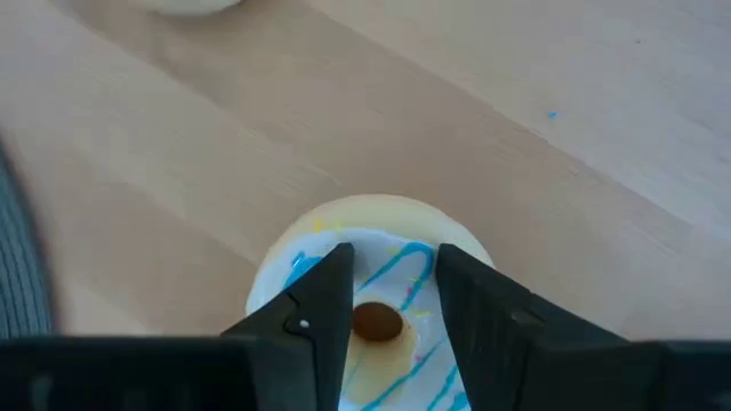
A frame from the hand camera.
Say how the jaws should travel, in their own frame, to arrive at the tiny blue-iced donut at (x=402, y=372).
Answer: Right by 0.2 centimetres; down by 4.1 centimetres; forward by 0.2 centimetres.
